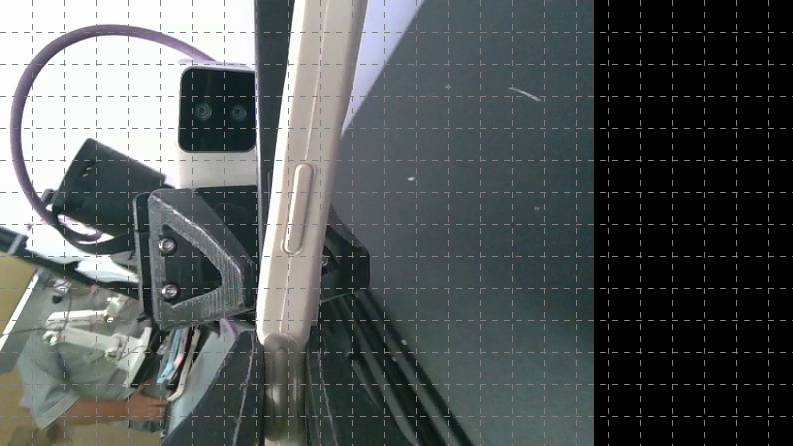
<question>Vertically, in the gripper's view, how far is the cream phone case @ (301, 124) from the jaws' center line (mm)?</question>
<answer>up: 54</answer>
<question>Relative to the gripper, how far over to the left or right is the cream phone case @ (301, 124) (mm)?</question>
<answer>right: 3</answer>
